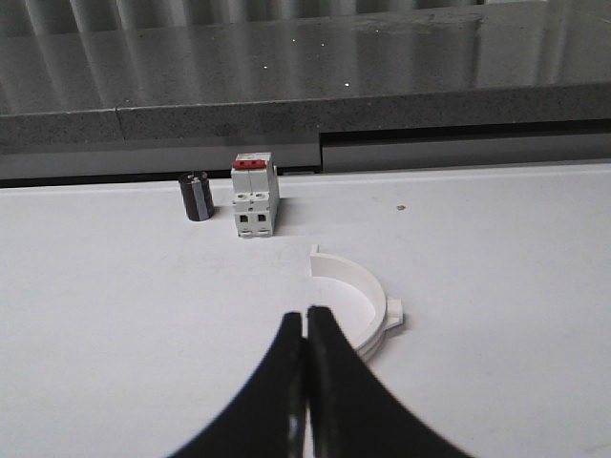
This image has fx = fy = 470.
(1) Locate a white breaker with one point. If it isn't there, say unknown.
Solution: (255, 197)
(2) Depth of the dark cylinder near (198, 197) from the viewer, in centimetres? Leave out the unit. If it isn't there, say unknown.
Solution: 49.1
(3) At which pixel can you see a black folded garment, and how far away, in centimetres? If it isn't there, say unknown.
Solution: unknown
